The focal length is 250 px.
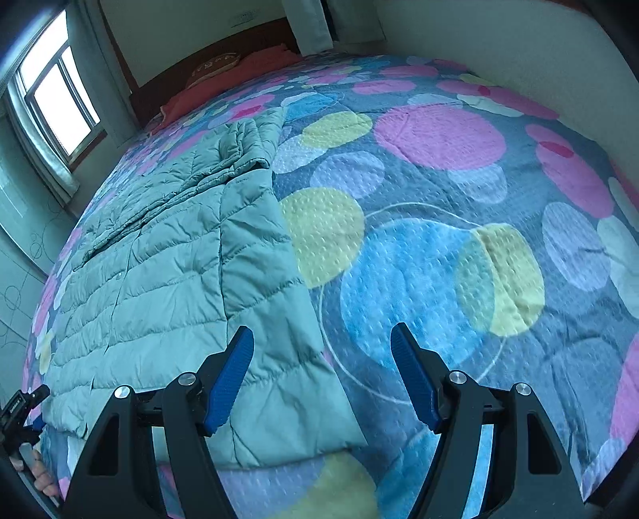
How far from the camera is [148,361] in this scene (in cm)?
13.8

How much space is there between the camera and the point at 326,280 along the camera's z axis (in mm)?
173

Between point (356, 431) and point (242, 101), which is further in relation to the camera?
point (242, 101)

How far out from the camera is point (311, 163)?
0.842 ft

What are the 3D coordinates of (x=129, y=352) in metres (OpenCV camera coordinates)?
(-0.159, 0.069, 0.146)

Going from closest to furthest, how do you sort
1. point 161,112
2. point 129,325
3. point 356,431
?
point 356,431 < point 129,325 < point 161,112

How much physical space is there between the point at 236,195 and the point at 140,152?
3.535ft

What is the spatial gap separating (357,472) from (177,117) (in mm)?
1585

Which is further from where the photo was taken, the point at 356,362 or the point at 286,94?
the point at 286,94

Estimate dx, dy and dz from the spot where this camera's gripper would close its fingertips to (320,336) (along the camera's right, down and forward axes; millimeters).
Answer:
(-3, 2, 5)

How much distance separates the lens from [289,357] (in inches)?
4.94

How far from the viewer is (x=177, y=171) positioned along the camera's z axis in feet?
1.061

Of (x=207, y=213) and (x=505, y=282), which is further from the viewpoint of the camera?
(x=207, y=213)

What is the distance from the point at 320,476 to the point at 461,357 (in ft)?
0.340

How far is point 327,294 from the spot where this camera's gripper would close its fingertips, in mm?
42

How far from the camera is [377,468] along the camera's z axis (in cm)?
9.5

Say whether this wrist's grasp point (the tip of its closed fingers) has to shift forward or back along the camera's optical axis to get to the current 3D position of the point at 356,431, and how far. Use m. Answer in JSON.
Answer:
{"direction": "back", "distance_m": 0.032}

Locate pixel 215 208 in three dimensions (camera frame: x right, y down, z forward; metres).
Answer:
(-0.109, -0.059, 0.224)

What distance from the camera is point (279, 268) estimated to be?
0.535 feet

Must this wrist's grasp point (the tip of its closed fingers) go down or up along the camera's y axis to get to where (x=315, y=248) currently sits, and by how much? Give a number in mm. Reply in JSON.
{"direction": "up", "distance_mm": 51}

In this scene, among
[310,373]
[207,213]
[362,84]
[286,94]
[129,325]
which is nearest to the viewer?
[310,373]

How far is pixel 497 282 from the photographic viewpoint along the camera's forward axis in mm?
133

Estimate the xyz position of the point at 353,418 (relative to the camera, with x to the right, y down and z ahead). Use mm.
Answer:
(15, 73, 103)

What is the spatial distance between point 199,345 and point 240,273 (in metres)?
0.060

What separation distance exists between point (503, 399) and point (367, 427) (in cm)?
7.6

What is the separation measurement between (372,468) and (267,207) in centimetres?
20.2

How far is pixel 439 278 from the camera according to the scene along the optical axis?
146 mm
